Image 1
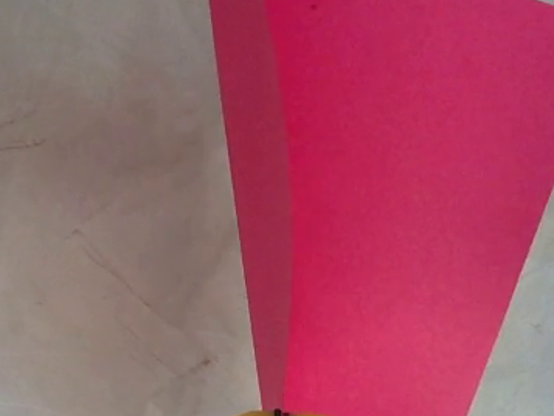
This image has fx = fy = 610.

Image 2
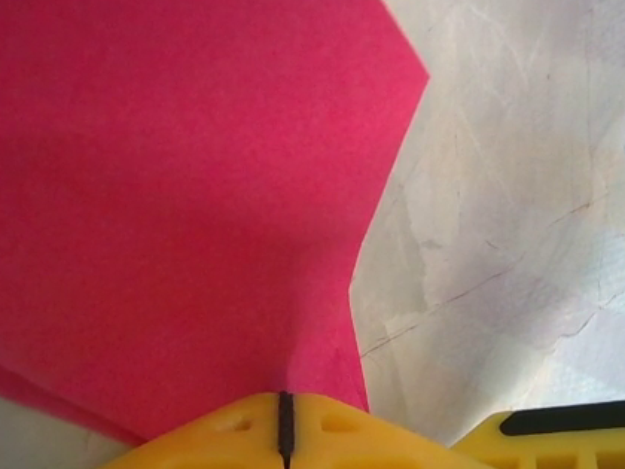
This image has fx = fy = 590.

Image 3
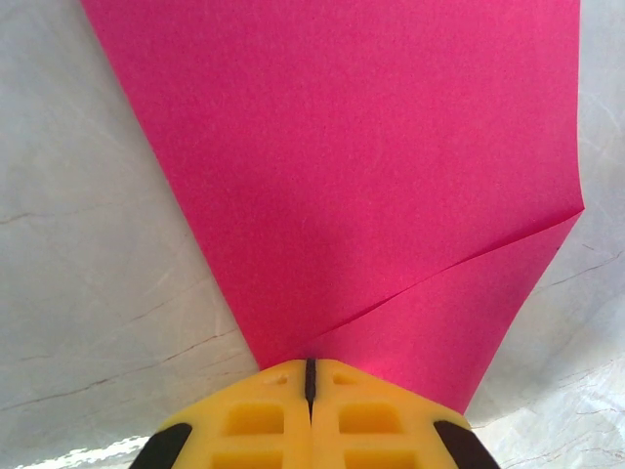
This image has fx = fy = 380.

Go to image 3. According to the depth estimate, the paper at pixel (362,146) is 3.0 in from the camera.
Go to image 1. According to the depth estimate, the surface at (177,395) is 7.0 in from the camera.
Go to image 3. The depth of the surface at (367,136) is 2.9 in.
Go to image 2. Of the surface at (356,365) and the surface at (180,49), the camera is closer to the surface at (180,49).
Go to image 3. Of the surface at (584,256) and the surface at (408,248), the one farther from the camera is the surface at (584,256).
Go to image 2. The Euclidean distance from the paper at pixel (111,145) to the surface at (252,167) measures 0.8 in.
